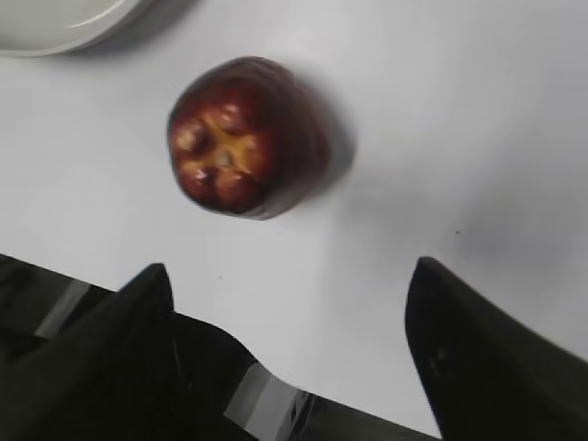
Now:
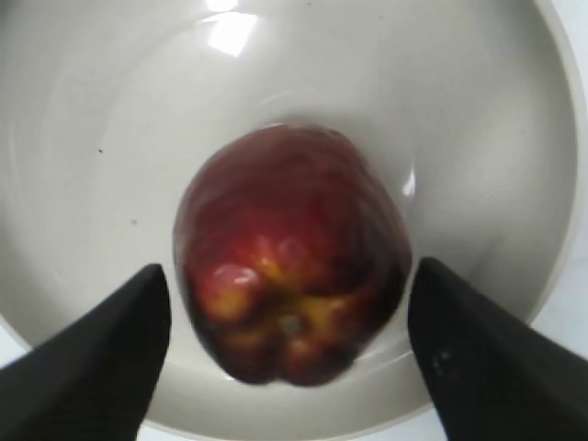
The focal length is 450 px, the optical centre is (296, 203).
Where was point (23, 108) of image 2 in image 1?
out of view
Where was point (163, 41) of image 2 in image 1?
out of view
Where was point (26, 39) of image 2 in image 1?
out of view
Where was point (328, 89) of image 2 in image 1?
out of view
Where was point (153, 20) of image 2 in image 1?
out of view
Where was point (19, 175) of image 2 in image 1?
out of view
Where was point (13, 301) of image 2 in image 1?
out of view
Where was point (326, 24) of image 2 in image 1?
out of view
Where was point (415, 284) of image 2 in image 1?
on the gripper
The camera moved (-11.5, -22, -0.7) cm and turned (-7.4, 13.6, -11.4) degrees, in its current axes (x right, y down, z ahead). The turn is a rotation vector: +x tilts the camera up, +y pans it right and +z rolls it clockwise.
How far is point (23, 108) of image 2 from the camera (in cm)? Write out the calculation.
Match in image 1: out of view, so can't triangulate
Depth by eye ~ 14.5 cm
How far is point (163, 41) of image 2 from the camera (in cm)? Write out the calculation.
Match in image 1: out of view, so can't triangulate
Depth by eye ~ 14.1 cm
